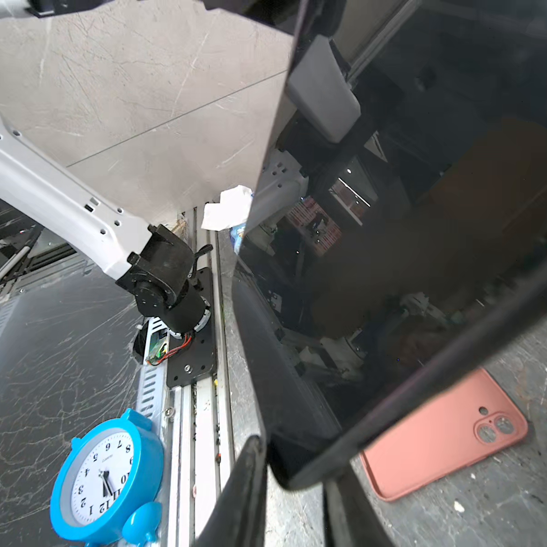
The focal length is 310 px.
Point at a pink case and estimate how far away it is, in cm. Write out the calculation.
Position in the image: (459, 428)
Endpoints: (366, 471), (510, 399)
Span in the image = √((510 - 366)² + (471 - 399)²) = 161 px
Real span ≈ 15.3 cm
Depth = focal length × real span / span in the image = 310 × 15.3 / 161 = 29.5 cm
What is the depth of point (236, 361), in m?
0.416
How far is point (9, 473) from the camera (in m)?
0.404
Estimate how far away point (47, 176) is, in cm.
30.9
